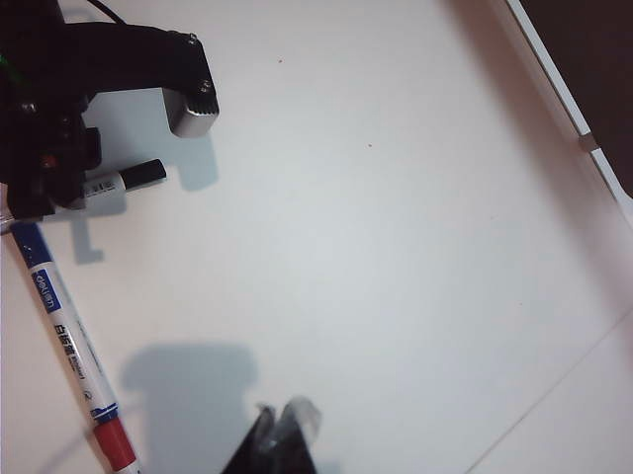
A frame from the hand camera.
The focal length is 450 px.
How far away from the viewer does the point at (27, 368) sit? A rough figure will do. Approx. 292 millimeters.
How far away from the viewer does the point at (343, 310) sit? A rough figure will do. Approx. 393 millimeters.
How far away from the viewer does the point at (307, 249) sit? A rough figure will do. Approx. 392 millimeters.
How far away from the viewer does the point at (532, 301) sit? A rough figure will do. Approx. 483 millimeters.
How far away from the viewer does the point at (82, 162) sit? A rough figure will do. Approx. 232 millimeters.
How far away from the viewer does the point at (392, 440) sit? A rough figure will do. Approx. 383 millimeters.
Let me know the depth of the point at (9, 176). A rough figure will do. Approx. 222 millimeters.
